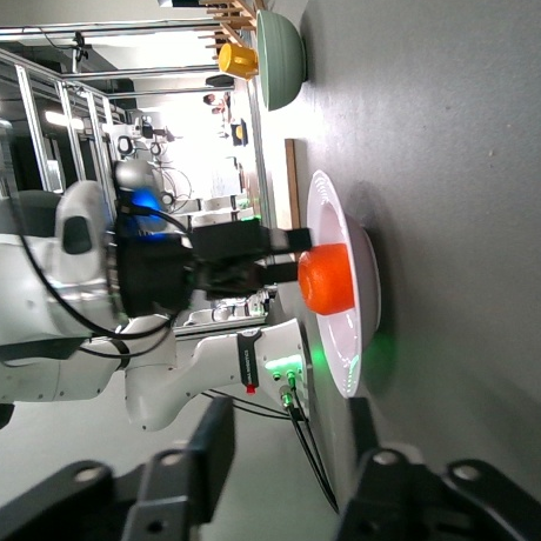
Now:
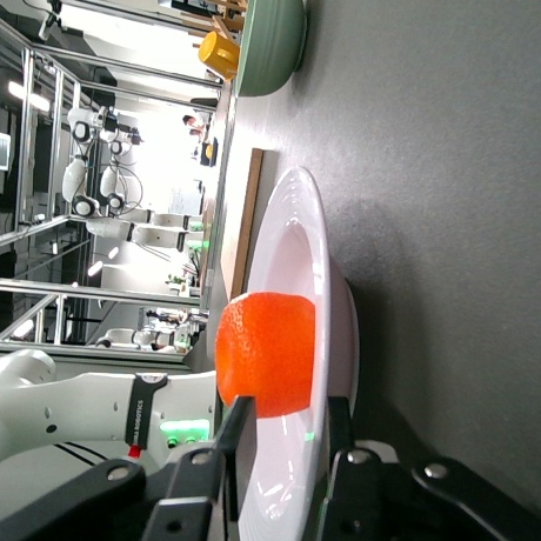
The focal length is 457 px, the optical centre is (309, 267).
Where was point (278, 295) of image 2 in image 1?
[327, 245]
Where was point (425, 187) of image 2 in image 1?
[385, 174]
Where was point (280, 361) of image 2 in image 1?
[334, 278]
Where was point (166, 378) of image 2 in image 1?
[260, 331]
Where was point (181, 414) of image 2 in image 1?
[278, 354]
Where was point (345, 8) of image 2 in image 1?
[328, 49]
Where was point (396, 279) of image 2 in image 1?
[384, 223]
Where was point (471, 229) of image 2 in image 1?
[403, 195]
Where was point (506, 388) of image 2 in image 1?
[423, 260]
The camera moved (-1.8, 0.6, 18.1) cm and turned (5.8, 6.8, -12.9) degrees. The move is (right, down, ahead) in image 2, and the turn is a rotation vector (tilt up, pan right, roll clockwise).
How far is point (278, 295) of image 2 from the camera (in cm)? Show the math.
Match in image 1: (327, 245)
Lens distortion: small
Corrected for the turn = (327, 245) rotated by (-5.8, -6.8, 12.9) degrees = (272, 289)
Parallax in x = 272 - 278 = -6 px, too small to triangulate
Depth ≈ 22.1 cm
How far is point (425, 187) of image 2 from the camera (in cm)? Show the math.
Match in image 1: (385, 174)
Lens distortion: small
Corrected for the turn = (385, 174) rotated by (-5.8, -6.8, 12.9) degrees = (343, 235)
Parallax in x = 343 - 425 = -82 px
Pixels from centre = 343 - 309 = 34 px
Depth = (focal length × move right - pixels from centre × move ahead) / parallax = (457 × (-1.8) - 34 × 18.1) / (-82) = (-822.6 - 615.4) / (-82) = -1438 / (-82) = 17.5 cm
